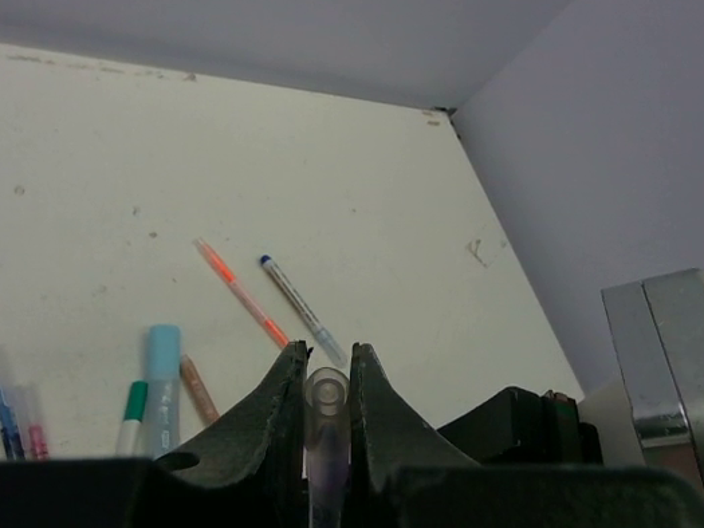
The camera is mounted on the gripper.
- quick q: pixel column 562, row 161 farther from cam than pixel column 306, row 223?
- Yep.
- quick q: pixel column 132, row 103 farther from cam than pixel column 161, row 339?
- Yep.
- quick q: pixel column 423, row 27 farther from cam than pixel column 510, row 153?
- Nope.
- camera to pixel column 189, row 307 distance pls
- 466 millimetres.
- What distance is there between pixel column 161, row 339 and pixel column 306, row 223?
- 223 millimetres.
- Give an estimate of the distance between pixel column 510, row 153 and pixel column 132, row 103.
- 582 millimetres.
